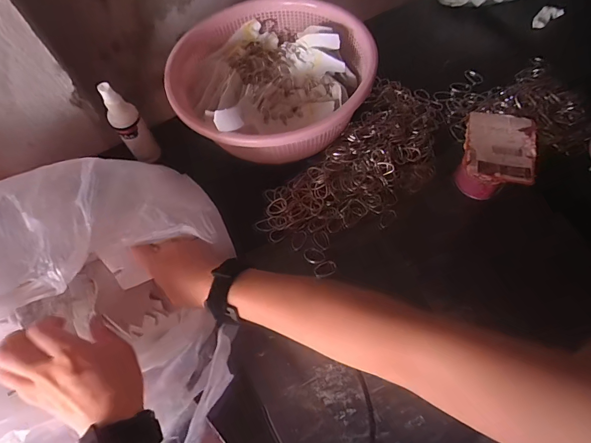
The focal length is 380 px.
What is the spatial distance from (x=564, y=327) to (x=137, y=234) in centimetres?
84.7

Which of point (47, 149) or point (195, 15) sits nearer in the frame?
point (47, 149)

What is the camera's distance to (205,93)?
22.32 inches

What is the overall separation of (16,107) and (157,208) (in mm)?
266

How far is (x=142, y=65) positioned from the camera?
66.8cm

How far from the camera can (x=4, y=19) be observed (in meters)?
0.427

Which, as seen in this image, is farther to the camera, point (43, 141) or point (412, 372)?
point (43, 141)

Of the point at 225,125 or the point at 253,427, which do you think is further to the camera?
the point at 225,125

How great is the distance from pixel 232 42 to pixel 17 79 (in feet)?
0.955

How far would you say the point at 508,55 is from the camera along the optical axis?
0.650m

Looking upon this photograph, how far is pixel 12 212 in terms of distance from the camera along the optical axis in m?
0.373

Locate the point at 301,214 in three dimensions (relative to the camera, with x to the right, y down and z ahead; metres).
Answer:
(0.009, -0.010, 0.514)

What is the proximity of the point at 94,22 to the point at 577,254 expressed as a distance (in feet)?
2.756

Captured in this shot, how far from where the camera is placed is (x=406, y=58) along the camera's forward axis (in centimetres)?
87.1

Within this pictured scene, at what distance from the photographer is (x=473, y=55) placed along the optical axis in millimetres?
700

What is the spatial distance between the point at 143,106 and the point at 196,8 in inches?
7.58

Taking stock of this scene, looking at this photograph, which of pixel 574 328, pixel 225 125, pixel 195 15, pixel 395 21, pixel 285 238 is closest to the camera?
pixel 225 125

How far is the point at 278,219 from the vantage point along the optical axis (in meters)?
0.518

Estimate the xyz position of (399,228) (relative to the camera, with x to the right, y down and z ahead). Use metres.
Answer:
(0.140, 0.010, 0.509)

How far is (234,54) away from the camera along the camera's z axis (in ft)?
1.975

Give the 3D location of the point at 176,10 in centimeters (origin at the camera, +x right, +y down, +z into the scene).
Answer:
(-18.9, -33.7, 62.9)

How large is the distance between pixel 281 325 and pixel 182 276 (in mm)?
119

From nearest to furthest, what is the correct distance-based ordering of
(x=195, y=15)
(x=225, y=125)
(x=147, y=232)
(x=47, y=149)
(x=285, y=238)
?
(x=147, y=232) → (x=225, y=125) → (x=285, y=238) → (x=47, y=149) → (x=195, y=15)
